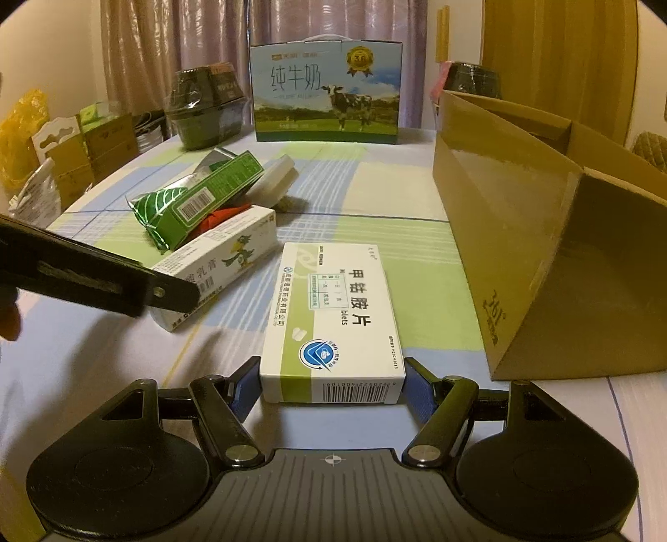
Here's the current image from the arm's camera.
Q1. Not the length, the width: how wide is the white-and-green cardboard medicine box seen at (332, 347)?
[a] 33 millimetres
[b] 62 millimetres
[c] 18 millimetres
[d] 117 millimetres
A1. [b]

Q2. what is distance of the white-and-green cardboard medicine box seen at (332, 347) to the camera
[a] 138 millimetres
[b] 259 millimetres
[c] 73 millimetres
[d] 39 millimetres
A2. [a]

